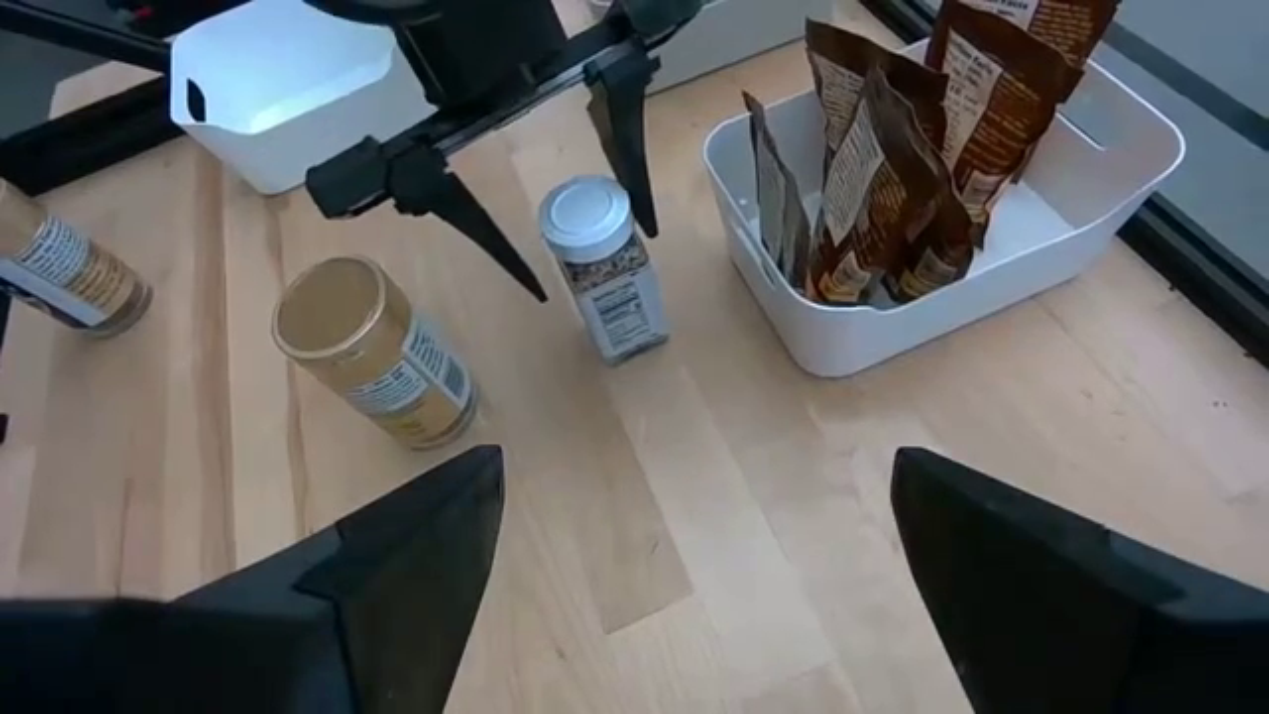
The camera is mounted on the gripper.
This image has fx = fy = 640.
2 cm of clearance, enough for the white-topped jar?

no

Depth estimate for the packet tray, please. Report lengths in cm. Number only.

32.8

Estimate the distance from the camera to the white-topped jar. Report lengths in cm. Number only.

30.2

